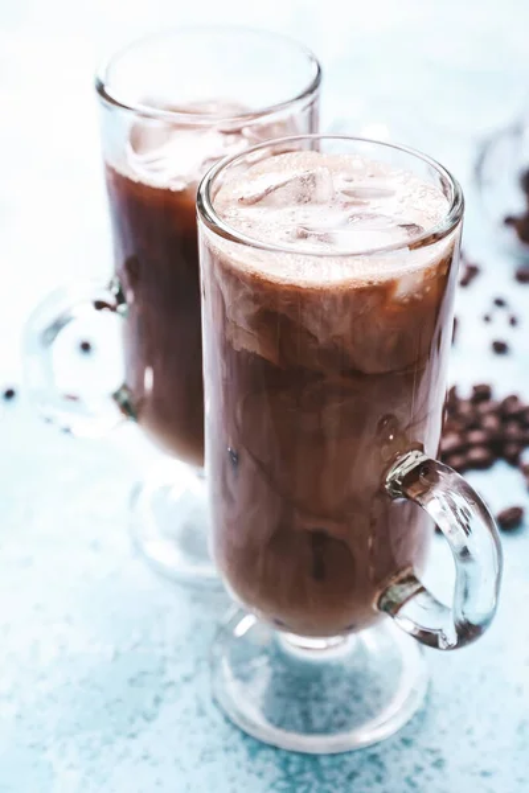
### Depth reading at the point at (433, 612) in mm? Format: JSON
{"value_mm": 541}

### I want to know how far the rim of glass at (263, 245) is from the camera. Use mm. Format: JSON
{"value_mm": 485}

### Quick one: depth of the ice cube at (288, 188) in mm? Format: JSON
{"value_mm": 515}

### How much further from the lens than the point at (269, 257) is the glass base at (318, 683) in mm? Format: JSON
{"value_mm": 107}

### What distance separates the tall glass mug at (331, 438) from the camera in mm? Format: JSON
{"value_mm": 511}

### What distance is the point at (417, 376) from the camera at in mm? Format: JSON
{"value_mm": 511}

